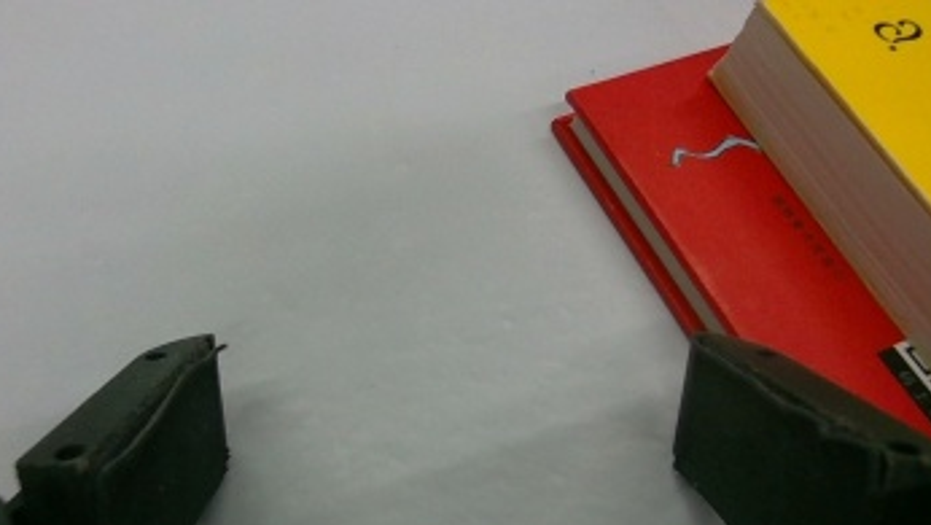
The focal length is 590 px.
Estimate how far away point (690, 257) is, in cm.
10.6
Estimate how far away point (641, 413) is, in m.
0.11
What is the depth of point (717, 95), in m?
0.12
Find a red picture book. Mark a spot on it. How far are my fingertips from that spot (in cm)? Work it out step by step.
Where the fingertips would meet: at (456, 362), depth ~ 11.4 cm
Red picture book: at (757, 281), depth ~ 10.3 cm
Forward = object depth - fingertip depth = 10.3 - 11.4 = -1.1 cm
Right of the fingertips ~ 5.3 cm
Down from the fingertips ~ -1.5 cm
Straight-line distance = sqrt(forward**2 + right**2 + down**2) = sqrt((-1.1)**2 + 5.3**2 + (-1.5)**2) = 5.6 cm
